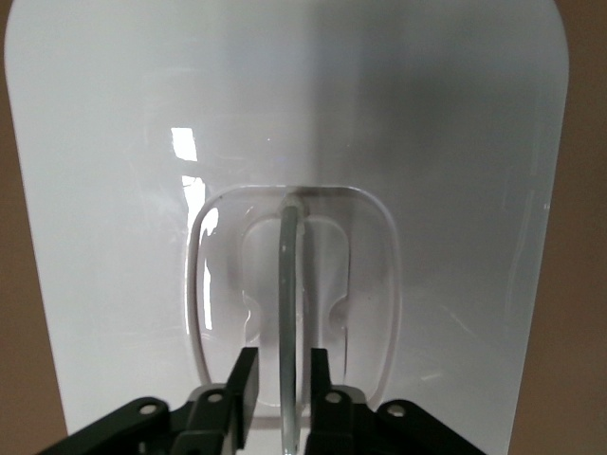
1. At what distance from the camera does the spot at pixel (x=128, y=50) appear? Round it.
Approximately 18 cm.
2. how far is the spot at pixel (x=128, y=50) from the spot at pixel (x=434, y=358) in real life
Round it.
Approximately 23 cm.
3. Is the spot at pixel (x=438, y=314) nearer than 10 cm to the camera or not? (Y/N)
N.
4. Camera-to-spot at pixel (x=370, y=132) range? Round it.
Approximately 19 cm.
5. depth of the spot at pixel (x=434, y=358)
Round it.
Approximately 22 cm.
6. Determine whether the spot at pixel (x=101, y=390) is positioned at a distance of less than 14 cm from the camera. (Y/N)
N.
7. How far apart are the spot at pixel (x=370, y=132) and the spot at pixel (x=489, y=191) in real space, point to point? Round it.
Approximately 7 cm.
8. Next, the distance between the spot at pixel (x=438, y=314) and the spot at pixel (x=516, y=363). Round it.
Approximately 6 cm.
